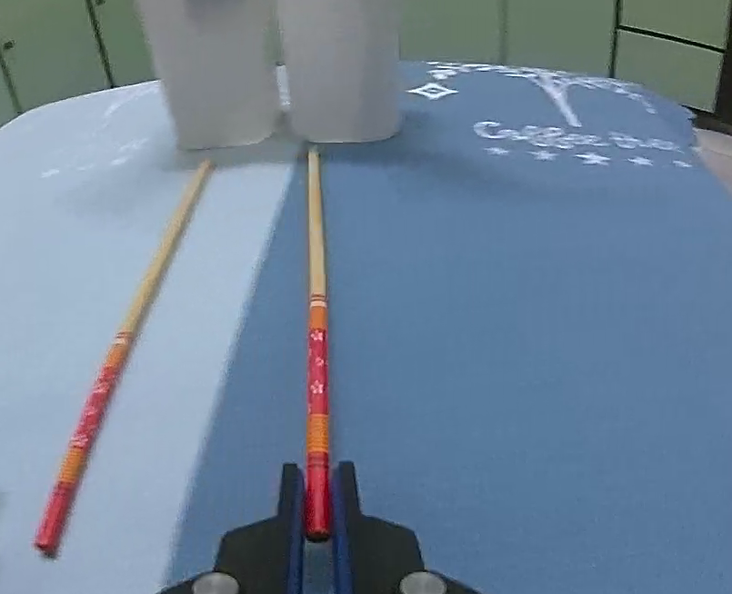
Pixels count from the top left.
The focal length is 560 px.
Is pixel (x=126, y=376) at less than 30 centimetres from the camera?

yes

Is pixel (x=657, y=146) at less than 10 centimetres from the camera?

no

How much is the distance from pixel (x=657, y=146) to pixel (x=126, y=376)? A rough figure will do. Write numbers in words.

thirty-two centimetres

What distance separates pixel (x=68, y=552) from pixel (x=141, y=272)? A rough figure will do. Write numbers in words.

thirteen centimetres

If you measured straight from pixel (x=137, y=547) to pixel (x=393, y=237) with a ruler, what would you get? A rough figure will do. Write numbers in words.

sixteen centimetres

Quick one: how much further out is pixel (x=498, y=193) than pixel (x=137, y=547)? A rough figure will do. Write numbers in words.

thirteen centimetres

Depth reading at pixel (x=68, y=552)? A rough figure will do. Write numbers in words.

thirteen centimetres

How far is pixel (x=141, y=272) from where the picture was taken? A rough figure will do. Write numbers in words.

twenty-three centimetres

